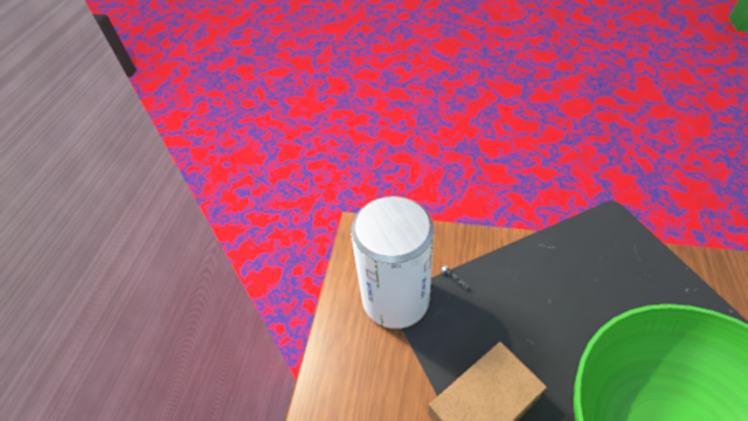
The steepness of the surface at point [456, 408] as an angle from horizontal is 0°.
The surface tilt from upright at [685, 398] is 78°.
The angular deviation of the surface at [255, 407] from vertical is 0°.
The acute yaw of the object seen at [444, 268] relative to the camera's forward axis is 39°.
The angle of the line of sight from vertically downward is 39°.
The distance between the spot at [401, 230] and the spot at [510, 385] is 6 in.
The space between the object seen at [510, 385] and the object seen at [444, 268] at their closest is 3 in.
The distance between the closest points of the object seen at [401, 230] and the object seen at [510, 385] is 3 in.
